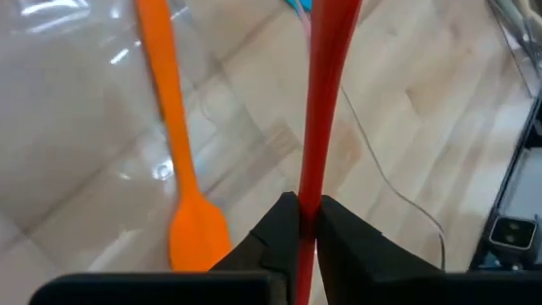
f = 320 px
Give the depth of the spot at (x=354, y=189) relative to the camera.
Estimated at 34.0 centimetres.
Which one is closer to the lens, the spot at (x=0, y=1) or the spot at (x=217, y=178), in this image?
That would be the spot at (x=0, y=1).
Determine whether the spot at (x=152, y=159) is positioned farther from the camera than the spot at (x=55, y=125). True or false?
true
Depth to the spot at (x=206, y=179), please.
The spot at (x=206, y=179) sits about 24.4 centimetres away.
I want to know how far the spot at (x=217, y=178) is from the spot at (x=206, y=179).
approx 0.9 centimetres
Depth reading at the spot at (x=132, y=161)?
Somewhere near 21.5 centimetres.
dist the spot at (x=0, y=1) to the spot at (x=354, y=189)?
It's about 31.8 centimetres.
